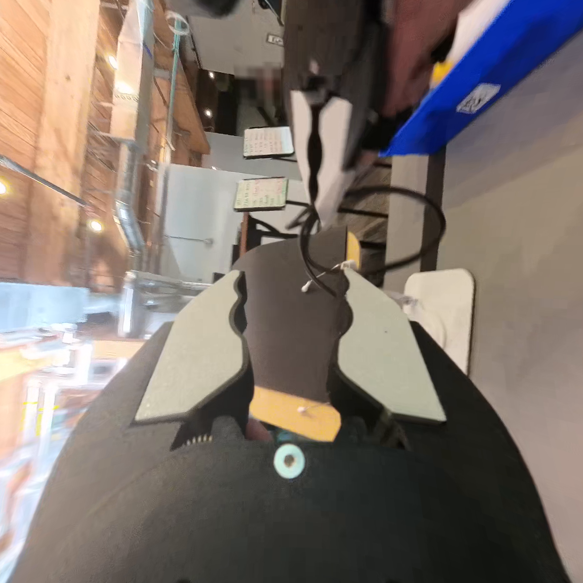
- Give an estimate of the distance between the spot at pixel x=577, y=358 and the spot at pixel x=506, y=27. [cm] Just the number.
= 33
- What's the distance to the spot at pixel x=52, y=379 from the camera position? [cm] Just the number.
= 223
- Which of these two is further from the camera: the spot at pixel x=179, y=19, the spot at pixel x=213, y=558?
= spot at pixel x=179, y=19
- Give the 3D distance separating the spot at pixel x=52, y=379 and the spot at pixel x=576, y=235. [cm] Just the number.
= 328
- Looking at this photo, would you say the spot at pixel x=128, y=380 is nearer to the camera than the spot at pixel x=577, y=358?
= Yes.
